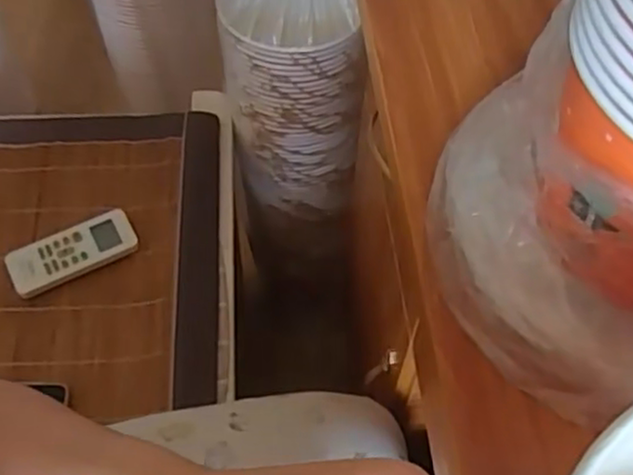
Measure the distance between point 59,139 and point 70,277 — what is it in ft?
0.658

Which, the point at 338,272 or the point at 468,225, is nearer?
the point at 468,225

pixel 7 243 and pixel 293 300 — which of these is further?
pixel 293 300

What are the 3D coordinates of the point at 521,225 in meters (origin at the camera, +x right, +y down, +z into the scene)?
(0.098, -0.006, 0.326)

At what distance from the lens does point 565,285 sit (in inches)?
12.61

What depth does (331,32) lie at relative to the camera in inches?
28.88

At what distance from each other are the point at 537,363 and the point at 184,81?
949 mm

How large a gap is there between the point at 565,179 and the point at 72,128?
0.698 meters

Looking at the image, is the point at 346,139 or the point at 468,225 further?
the point at 346,139

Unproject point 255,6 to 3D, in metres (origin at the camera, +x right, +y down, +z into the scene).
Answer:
(-0.066, -0.250, 0.745)

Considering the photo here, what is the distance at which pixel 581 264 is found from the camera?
1.031 feet

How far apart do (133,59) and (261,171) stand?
383mm

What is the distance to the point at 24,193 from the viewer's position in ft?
2.703

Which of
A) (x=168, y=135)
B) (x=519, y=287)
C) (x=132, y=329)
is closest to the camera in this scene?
(x=519, y=287)

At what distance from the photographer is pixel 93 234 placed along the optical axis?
2.510ft

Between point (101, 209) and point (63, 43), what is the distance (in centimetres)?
103.5

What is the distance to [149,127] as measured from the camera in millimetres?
856

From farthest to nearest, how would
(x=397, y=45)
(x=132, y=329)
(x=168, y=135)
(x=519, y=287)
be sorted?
1. (x=168, y=135)
2. (x=132, y=329)
3. (x=397, y=45)
4. (x=519, y=287)

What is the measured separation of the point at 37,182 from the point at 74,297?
17.2 cm

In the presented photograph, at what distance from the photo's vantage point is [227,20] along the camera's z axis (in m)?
0.755

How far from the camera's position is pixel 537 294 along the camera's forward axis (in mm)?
328

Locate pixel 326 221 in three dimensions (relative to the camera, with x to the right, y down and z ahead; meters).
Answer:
(0.014, -0.023, 0.984)

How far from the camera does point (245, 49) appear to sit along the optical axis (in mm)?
748
